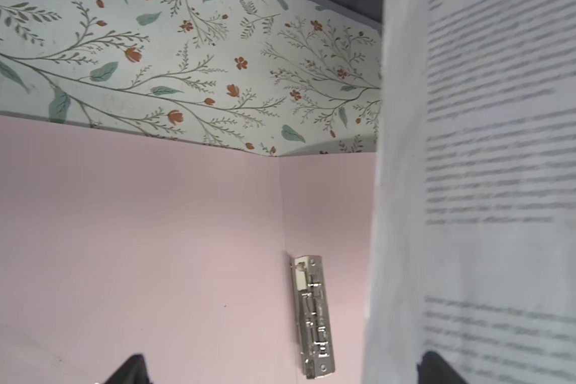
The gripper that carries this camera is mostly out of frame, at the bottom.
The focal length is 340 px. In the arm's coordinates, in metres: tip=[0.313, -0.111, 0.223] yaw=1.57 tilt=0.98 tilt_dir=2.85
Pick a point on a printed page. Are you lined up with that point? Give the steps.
Printed page: pixel (566, 315)
Where the gripper would land if lowered straight down: (175, 363)
Gap right in the picture ≈ 0.096 m
Gap up in the picture ≈ 0.015 m
Picture right, in the arm's axes = (cos(yaw), sin(yaw)) = (cos(1.57), sin(1.57)) = (0.001, 1.000)
Picture up, in the arm's axes = (-sin(yaw), cos(yaw)) = (-1.000, 0.001)
Move = gap right × picture right + gap up × picture up = 0.096 × (0.001, 1.000) + 0.015 × (-1.000, 0.001) = (-0.015, 0.096) m
Goal = tip + move = (0.313, -0.111) + (-0.015, 0.096) = (0.298, -0.015) m
Distance to move = √((-0.015)² + 0.096²) = 0.097 m
Lined up (within 0.02 m)? 0.097 ≥ 0.02, so no
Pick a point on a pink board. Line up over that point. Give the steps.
Pink board: pixel (125, 242)
Where the gripper would land if lowered straight down: (175, 363)
Gap right in the picture ≈ -0.050 m
Gap up in the picture ≈ 0.084 m
Picture right, in the arm's axes = (cos(yaw), sin(yaw)) = (cos(1.57), sin(1.57)) = (0.001, 1.000)
Picture up, in the arm's axes = (-sin(yaw), cos(yaw)) = (-1.000, 0.001)
Move = gap right × picture right + gap up × picture up = -0.050 × (0.001, 1.000) + 0.084 × (-1.000, 0.001) = (-0.084, -0.050) m
Goal = tip + move = (0.313, -0.111) + (-0.084, -0.050) = (0.229, -0.161) m
Distance to move = √((-0.084)² + (-0.050)²) = 0.098 m
Lined up before the move (within 0.02 m)? 0.098 ≥ 0.02, so no
